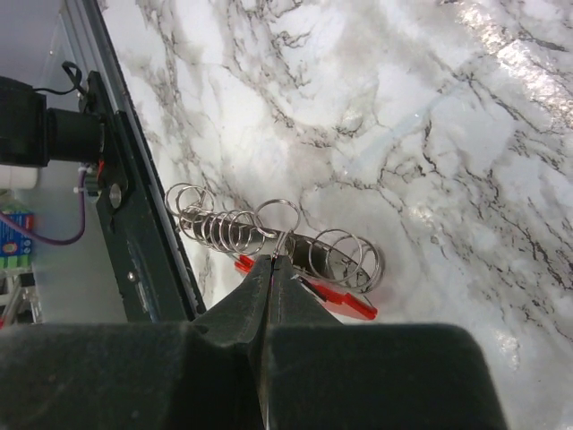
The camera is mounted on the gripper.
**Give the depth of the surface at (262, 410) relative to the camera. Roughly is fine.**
~7 cm

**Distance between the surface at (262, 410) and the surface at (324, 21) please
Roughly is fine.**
~23 cm

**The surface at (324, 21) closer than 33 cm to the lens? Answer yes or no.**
yes

